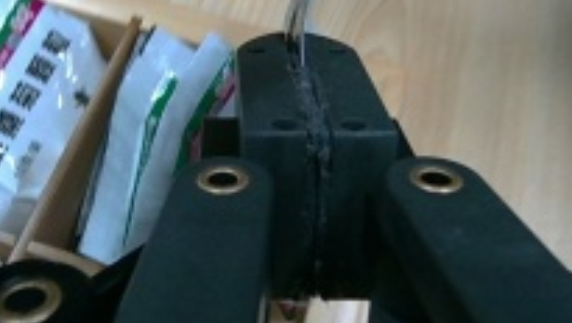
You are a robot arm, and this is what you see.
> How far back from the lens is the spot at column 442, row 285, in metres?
0.065 metres
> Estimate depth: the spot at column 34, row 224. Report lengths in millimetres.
144 millimetres
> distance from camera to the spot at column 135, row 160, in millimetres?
154 millimetres
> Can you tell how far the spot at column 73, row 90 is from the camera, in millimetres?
171 millimetres
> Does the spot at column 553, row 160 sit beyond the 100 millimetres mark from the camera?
Yes
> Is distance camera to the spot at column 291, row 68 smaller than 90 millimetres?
No
